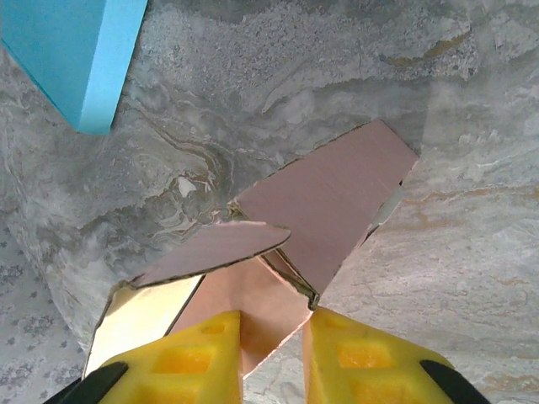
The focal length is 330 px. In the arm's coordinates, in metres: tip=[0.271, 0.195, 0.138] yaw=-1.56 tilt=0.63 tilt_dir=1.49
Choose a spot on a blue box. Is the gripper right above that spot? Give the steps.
Blue box: at (85, 50)
Going straight down, the gripper lands at: (274, 326)
Gap right in the image ≈ -0.233 m
Gap up in the image ≈ 0.085 m
Image right, in the arm's axes = (cos(yaw), sin(yaw)) = (cos(-1.56), sin(-1.56)) = (0.011, -1.000)
Image up, in the arm's axes = (-sin(yaw), cos(yaw)) = (1.000, 0.011)
Move = gap right × image right + gap up × image up = -0.233 × (0.011, -1.000) + 0.085 × (1.000, 0.011) = (0.082, 0.234) m
Target = tip + move = (0.271, 0.195) + (0.082, 0.234) = (0.353, 0.429) m
Distance to move = √(0.082² + 0.234²) = 0.248 m
Lined up (within 0.02 m)? 0.248 ≥ 0.02, so no
